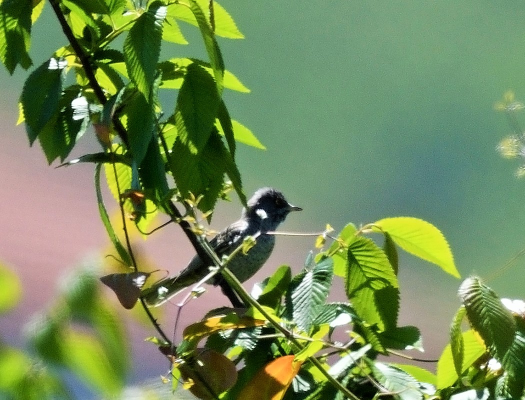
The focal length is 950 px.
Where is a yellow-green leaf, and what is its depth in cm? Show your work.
Location: (419, 241)
Endpoints: (384, 219), (459, 275)
Size in the image = √((459 - 384)² + (275 - 219)²) = 94 px
Physical size ≈ 8.1 cm
Distance = focal length · physical size / size in the image = 950 · 8.1 / 94 = 81.9 cm
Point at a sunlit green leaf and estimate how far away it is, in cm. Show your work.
Location: (38, 101)
Endpoints: (30, 143), (53, 58)
Size in the image = √((53 - 30)² + (143 - 58)²) = 88 px
Physical size ≈ 7.5 cm
Distance = focal length · physical size / size in the image = 950 · 7.5 / 88 = 81.0 cm
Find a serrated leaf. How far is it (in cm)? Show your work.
Location: (105, 212)
Endpoints: (105, 165), (125, 264)
Size in the image = √((125 - 105)² + (264 - 165)²) = 101 px
Physical size ≈ 8.6 cm
Distance = focal length · physical size / size in the image = 950 · 8.6 / 101 = 80.9 cm
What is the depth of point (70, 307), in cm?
69.5
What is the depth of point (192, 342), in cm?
77.5
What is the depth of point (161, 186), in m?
0.768
